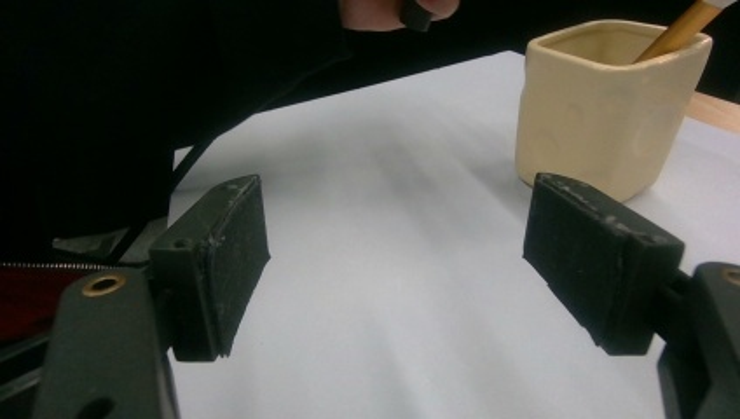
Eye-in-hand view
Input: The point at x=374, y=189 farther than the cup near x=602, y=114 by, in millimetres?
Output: That's about 116 mm.
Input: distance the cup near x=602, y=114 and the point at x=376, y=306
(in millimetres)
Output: Around 182 mm, point to point.
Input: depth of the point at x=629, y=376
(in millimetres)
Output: 188 mm.
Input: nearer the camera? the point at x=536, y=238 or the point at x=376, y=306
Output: the point at x=536, y=238
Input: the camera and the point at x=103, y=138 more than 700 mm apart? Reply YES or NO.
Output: NO
